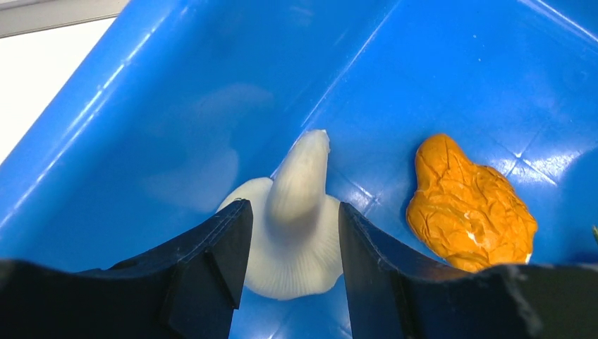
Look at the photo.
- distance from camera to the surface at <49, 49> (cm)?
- Estimated at 21.3 cm.
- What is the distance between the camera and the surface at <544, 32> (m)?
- The depth is 0.191 m.
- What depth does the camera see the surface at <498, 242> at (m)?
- Maybe 0.164 m.
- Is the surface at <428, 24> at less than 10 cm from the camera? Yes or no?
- no
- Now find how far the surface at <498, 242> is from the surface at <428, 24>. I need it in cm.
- 13.9 cm or so.
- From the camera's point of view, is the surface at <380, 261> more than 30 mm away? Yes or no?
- yes
